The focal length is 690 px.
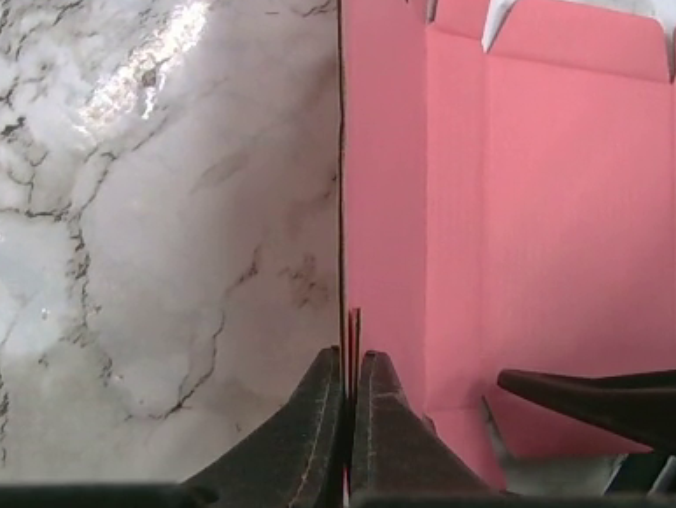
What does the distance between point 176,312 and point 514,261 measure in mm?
112

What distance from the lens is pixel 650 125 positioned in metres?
0.254

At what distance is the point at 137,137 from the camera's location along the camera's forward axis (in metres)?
0.193

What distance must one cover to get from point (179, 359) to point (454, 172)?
0.345 feet

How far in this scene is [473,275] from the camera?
0.226 m

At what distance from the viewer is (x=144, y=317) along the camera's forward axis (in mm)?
193

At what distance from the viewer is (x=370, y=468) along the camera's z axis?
0.268 ft

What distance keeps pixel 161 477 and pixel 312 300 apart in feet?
0.217

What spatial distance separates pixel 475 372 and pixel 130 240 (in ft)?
0.378

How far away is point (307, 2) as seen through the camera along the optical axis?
21.2 centimetres

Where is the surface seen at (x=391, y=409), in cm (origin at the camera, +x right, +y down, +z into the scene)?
(0.8, 2.4, 10.4)

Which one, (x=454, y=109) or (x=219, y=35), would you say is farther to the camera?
(x=454, y=109)

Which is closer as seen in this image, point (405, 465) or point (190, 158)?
point (405, 465)

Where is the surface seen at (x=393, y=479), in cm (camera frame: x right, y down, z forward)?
(0.6, 2.6, 7.8)

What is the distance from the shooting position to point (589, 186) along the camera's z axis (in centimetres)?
24.3

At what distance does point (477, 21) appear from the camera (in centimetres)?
23.0

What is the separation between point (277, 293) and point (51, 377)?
0.065 metres

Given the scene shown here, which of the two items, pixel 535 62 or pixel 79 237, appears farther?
pixel 535 62

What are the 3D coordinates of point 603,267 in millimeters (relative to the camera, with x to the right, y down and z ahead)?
(96, 5, 243)

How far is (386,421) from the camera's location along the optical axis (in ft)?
0.324

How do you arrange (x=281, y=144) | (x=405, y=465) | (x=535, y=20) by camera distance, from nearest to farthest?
(x=405, y=465)
(x=281, y=144)
(x=535, y=20)

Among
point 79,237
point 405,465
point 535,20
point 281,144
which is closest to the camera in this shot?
point 405,465

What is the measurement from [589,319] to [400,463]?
0.578 feet
